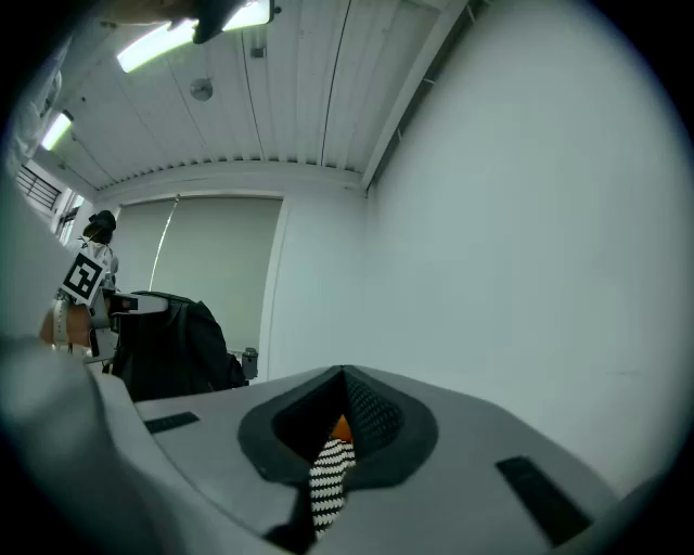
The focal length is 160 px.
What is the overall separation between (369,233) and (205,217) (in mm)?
2082

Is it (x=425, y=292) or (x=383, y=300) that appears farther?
(x=383, y=300)

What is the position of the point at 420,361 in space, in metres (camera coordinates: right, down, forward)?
(0.387, 0.447, 0.778)

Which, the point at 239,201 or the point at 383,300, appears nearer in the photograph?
the point at 383,300

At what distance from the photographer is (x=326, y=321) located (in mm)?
1555

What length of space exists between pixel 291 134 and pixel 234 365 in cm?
243.2

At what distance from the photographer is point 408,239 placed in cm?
109.1

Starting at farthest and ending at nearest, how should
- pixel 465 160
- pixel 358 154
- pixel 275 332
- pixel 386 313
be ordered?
pixel 358 154 → pixel 275 332 → pixel 386 313 → pixel 465 160

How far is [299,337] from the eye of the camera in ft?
4.83

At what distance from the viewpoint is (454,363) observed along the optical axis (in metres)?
0.56

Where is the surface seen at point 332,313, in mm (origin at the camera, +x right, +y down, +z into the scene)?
(-151, 354, 1581)

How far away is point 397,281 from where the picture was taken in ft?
3.78

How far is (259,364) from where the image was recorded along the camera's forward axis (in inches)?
52.47

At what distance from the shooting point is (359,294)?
168.0cm

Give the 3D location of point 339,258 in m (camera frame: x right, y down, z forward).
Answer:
(-0.083, -0.205, 1.716)

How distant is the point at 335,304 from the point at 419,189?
123.3cm

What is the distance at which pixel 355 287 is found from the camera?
1.68m

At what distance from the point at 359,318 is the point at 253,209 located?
5.942ft

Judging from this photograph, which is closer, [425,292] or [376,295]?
[425,292]

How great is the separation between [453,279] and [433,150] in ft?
2.94

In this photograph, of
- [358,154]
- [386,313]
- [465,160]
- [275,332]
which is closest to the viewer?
[465,160]

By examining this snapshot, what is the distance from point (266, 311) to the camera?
4.738ft

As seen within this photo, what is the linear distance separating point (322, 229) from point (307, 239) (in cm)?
20.4
